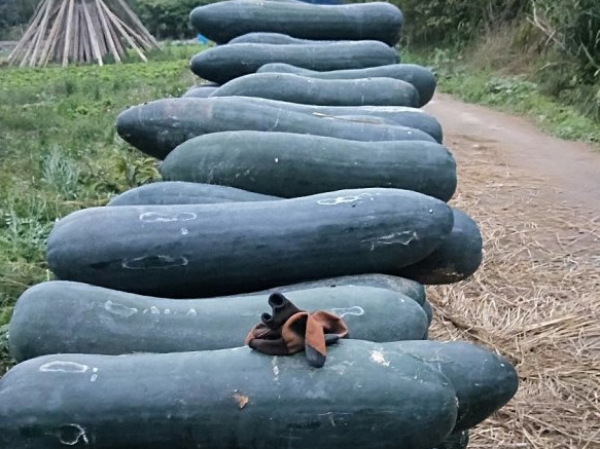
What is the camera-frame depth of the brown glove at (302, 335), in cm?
152.1
